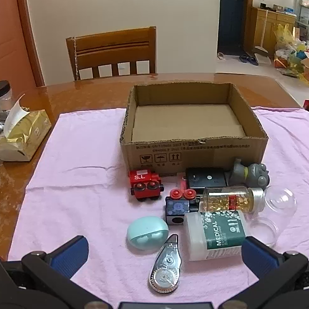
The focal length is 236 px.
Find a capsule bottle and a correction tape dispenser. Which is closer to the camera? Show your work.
Capsule bottle: at (233, 199), depth ≈ 33.0 cm
Correction tape dispenser: at (165, 270), depth ≈ 29.4 cm
Depths: 29.4 < 33.0
Closer: correction tape dispenser
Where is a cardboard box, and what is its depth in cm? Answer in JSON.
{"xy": [194, 156], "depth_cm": 38.8}
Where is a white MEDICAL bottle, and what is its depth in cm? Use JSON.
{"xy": [215, 234], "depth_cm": 29.2}
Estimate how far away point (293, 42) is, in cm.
286.9
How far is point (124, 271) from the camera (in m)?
0.300
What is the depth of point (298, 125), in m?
0.530
